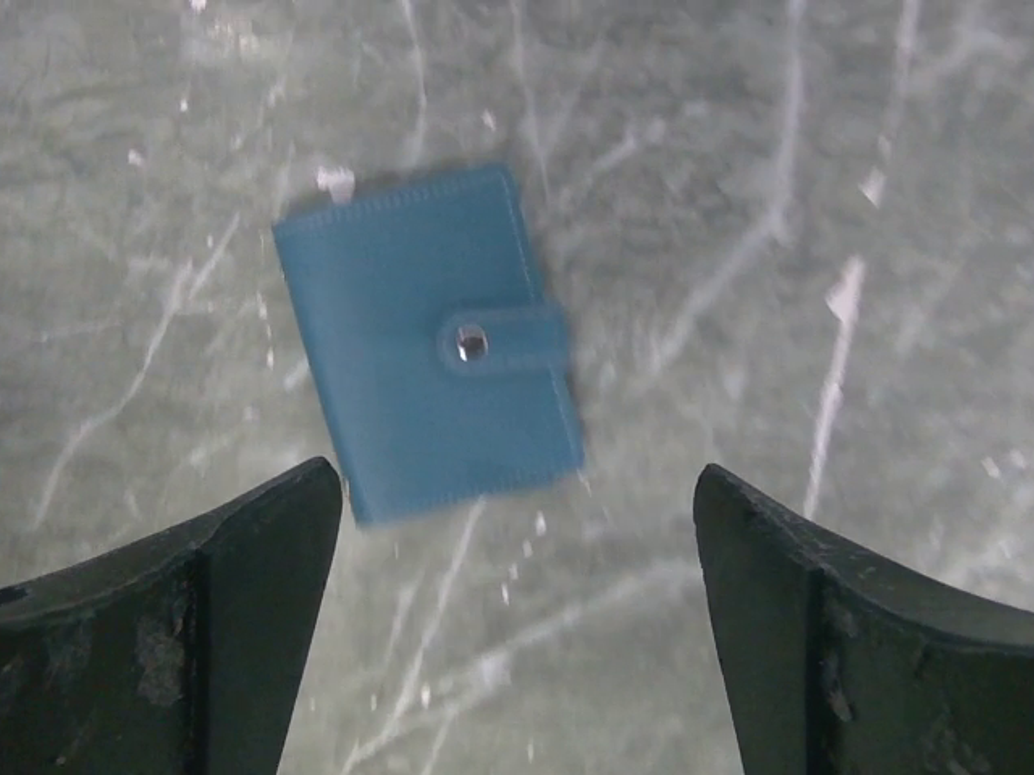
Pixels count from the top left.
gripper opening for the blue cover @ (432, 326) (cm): 8.3
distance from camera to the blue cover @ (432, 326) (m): 0.223
